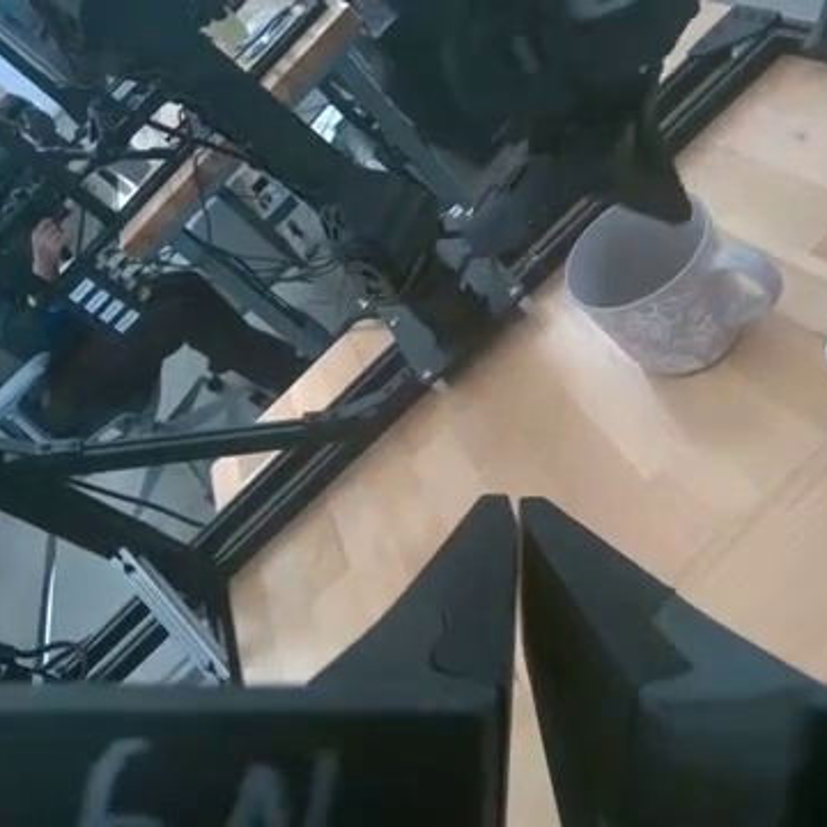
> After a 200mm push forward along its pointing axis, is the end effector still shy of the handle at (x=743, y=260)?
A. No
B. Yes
B
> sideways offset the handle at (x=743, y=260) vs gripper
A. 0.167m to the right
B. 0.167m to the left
A
